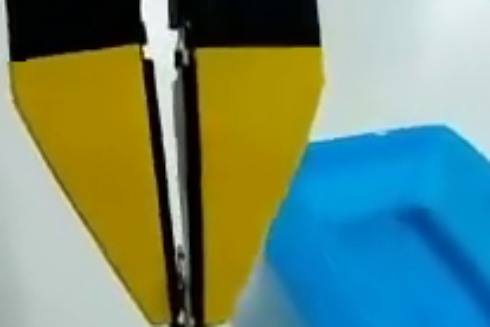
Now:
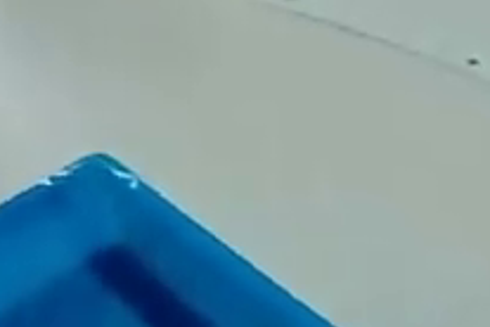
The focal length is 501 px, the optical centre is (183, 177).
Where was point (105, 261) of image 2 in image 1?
[413, 217]
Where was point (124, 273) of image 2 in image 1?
[429, 231]
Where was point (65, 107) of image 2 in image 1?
[353, 93]
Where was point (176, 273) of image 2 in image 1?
[481, 237]
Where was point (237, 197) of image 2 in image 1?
out of view
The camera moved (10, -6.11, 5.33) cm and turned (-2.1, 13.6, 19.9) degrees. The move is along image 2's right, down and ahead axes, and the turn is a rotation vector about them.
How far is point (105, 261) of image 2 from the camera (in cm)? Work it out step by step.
Same point in image 1: (413, 217)
Lens distortion: too large to triangulate
Estimated depth ≈ 23.2 cm
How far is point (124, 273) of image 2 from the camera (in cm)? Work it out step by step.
Same point in image 1: (429, 231)
Lens distortion: too large to triangulate
Estimated depth ≈ 22.7 cm
